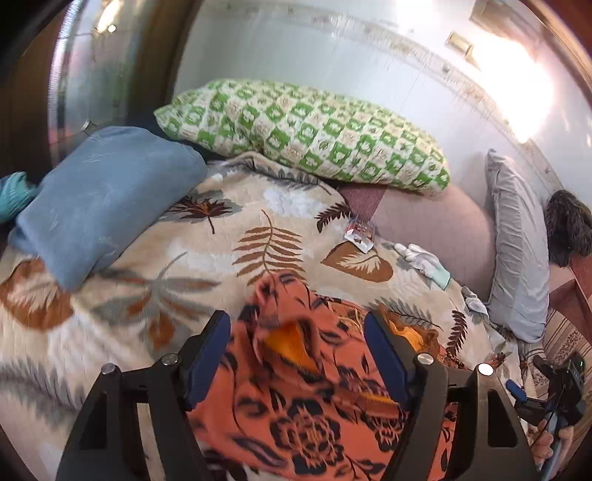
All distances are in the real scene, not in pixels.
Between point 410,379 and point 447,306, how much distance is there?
0.500 meters

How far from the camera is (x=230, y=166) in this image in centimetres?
42.9

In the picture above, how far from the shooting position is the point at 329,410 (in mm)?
188

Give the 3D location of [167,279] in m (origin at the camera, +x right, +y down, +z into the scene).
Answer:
(-0.159, 0.031, 0.251)

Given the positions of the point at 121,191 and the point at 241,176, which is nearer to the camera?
the point at 121,191

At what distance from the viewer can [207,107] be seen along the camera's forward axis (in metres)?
0.361

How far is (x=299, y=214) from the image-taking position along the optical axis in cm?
45.0

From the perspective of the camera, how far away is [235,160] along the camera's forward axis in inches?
17.46

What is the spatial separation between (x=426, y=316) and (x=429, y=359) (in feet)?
1.299

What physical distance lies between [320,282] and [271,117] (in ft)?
1.068

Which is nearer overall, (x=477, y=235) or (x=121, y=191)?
(x=121, y=191)

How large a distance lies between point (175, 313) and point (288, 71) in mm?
876

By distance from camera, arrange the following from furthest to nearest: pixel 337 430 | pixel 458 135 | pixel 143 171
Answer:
1. pixel 458 135
2. pixel 143 171
3. pixel 337 430

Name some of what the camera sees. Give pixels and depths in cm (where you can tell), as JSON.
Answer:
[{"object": "blue pillow", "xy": [107, 200], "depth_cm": 22.3}, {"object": "green checked pillow", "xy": [303, 133], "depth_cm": 40.4}, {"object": "small packet", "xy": [359, 237], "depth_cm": 46.6}, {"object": "grey pillow", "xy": [518, 252]}, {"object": "leaf-patterned bedspread", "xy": [192, 259], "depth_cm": 28.7}, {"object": "orange garment", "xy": [307, 400]}]

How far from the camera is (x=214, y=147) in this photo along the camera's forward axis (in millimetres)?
407

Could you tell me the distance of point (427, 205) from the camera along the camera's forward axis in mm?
498

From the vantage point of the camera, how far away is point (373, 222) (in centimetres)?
54.3

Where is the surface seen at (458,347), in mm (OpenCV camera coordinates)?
(349, 198, 363)
